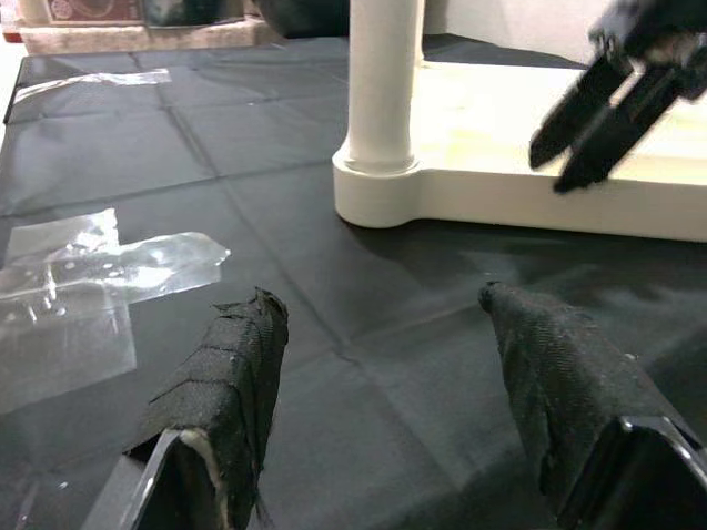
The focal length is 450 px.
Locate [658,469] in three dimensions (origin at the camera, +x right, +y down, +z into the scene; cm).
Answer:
(3.9, 2.6, 5.7)

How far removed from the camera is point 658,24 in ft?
0.659

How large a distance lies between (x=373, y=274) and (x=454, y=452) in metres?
0.107

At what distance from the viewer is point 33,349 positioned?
7.61 inches

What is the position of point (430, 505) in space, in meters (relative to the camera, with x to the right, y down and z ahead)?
(0.025, 0.078, 0.146)

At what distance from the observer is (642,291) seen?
0.233m

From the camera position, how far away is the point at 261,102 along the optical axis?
0.500m

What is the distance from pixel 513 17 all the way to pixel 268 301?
38.82 inches

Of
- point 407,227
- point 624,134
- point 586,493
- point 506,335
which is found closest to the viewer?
point 586,493

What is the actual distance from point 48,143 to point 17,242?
0.170m

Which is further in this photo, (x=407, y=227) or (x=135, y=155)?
(x=135, y=155)

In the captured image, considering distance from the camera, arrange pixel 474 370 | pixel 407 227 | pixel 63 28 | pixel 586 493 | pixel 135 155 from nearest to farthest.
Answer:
1. pixel 586 493
2. pixel 474 370
3. pixel 407 227
4. pixel 135 155
5. pixel 63 28

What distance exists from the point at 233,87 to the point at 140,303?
0.407 metres

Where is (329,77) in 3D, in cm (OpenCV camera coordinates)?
(-3.4, -25.8, 61.9)

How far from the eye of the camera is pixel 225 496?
0.067 metres

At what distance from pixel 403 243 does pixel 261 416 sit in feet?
0.646

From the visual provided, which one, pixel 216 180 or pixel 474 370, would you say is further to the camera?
pixel 216 180

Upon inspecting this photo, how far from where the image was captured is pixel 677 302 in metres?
0.226

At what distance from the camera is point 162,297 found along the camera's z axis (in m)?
0.223

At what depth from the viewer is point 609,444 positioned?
0.197ft

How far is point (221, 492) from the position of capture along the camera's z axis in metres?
0.066

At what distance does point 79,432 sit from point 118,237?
13.6 centimetres
